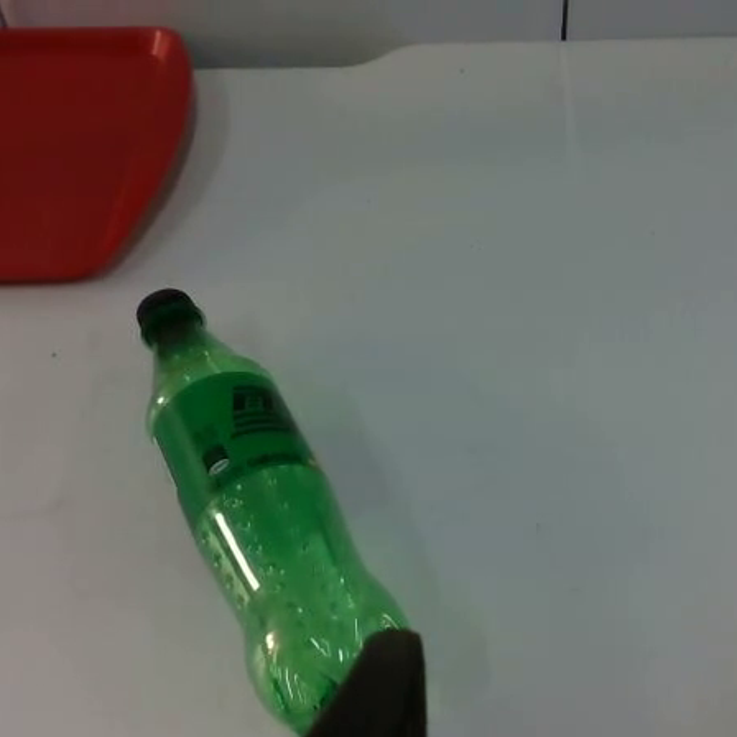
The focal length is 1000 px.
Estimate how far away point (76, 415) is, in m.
0.507
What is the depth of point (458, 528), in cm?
46.0
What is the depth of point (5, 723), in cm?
40.6
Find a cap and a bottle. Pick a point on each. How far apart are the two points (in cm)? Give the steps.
Cap: at (165, 308), depth ≈ 49.4 cm
Bottle: at (260, 509), depth ≈ 39.8 cm
Difference across the image ≈ 11.2 cm
Depth difference = 49.4 - 39.8 = 9.6 cm
Straight-line distance = √(difference across the image² + depth difference²) = √(11.2² + 9.6²) = 14.8 cm
